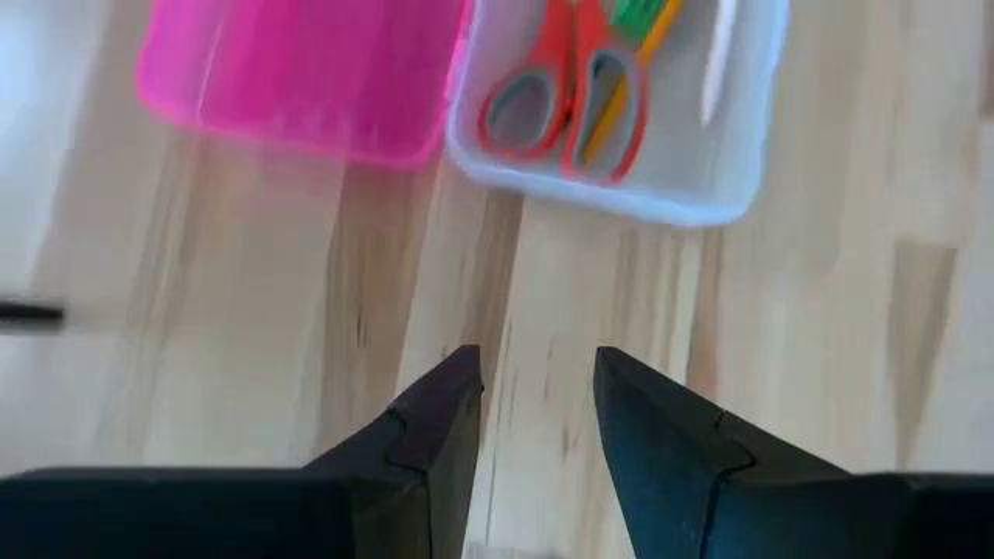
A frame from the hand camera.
distance left right from fingers to the box at [730, 163]?
A) right by 3.7 in B) left by 3.7 in
Answer: A
Before grasping, in my camera's picture, do I need to go up or down to point straight at the box at [730, 163]?
A) down B) up
Answer: B
Given the gripper's current pointing direction, how far ahead of the fingertips is the box at [730, 163]?
A) 2.8 in B) 1.4 in C) 5.4 in
Answer: C
